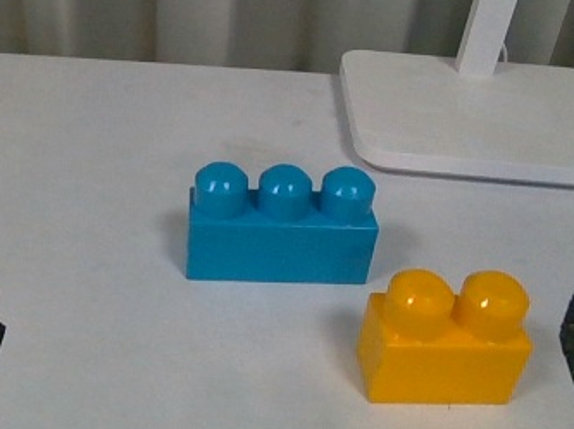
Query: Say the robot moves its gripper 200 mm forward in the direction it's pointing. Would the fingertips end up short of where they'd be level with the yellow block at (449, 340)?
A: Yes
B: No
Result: B: No
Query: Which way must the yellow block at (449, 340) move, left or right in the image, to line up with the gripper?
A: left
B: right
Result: A: left
